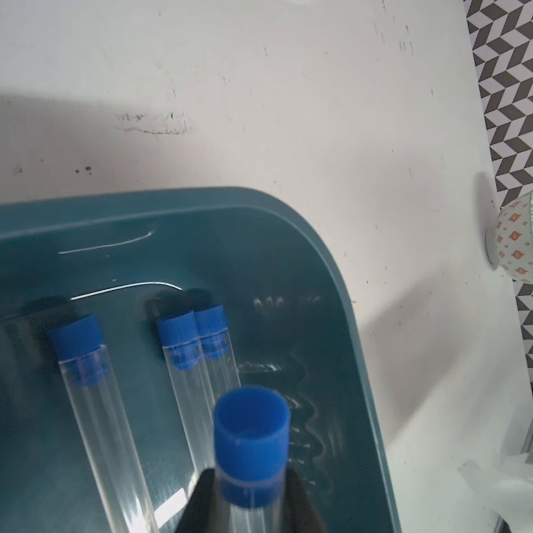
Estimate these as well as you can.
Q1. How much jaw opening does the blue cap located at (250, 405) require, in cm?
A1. 1.4 cm

